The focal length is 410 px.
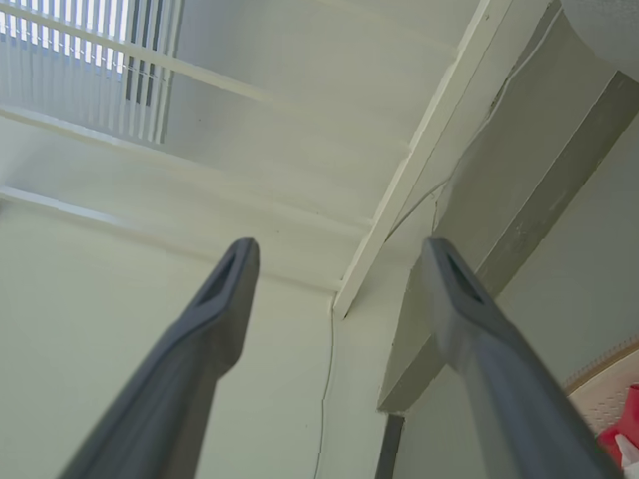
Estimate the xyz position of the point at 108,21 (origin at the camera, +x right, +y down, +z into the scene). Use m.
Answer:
(-0.399, -0.414, 0.754)

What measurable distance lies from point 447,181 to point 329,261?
0.358 m

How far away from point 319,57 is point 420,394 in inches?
32.09

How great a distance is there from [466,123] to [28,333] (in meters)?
1.085

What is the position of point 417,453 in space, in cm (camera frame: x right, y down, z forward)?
(22.3, 48.0, 94.0)

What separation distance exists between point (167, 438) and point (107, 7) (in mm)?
898

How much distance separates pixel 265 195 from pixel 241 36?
0.359 metres

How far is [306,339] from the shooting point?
1.022 meters

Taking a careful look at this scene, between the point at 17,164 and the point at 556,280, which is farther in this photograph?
the point at 17,164

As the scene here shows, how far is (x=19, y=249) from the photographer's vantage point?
912 mm

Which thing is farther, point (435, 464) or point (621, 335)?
point (435, 464)

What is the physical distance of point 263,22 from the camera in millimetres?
840

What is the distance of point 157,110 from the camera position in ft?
2.998

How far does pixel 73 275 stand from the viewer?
3.041ft

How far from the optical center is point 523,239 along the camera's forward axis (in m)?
0.735

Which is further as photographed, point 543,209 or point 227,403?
point 227,403

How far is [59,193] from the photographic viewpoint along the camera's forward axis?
0.938 metres

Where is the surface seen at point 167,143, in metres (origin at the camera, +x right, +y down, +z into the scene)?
(-0.374, -0.238, 1.010)

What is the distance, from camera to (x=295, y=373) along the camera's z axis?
3.302 ft

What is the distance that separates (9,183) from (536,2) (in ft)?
3.920

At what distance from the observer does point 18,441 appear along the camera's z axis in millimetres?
859
